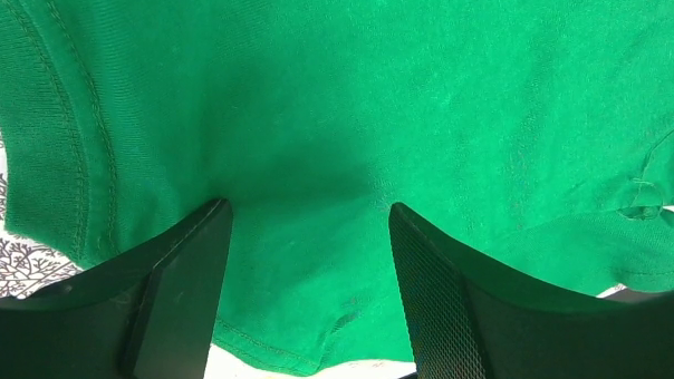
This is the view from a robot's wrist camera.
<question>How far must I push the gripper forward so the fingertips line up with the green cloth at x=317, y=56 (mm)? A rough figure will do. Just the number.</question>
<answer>18</answer>
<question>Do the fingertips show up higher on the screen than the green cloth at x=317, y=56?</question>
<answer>no</answer>
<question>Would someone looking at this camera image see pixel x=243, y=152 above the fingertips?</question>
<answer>yes</answer>
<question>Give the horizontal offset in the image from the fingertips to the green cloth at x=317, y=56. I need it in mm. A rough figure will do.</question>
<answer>right: 3</answer>
